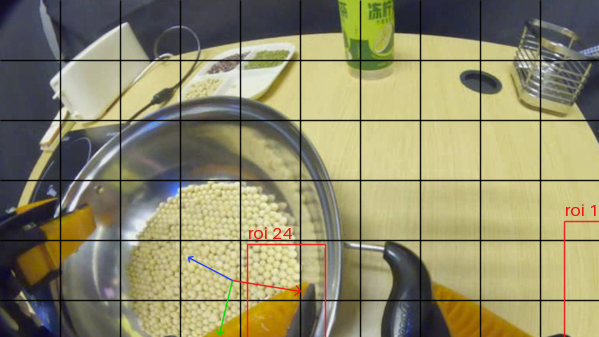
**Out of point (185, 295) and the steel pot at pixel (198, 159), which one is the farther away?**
The steel pot at pixel (198, 159).

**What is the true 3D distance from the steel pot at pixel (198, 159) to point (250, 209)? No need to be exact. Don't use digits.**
Three inches.

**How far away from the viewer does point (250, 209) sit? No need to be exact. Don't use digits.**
Nine inches.

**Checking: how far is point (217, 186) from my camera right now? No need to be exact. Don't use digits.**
Ten inches.

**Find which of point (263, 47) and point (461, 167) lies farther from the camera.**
Point (263, 47).

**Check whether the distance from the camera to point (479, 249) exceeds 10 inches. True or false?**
False.

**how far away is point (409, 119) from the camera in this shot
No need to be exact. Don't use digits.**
Ten inches.

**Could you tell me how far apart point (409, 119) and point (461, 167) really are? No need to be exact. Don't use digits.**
Three inches.

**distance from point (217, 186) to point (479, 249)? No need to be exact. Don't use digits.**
Nine inches.

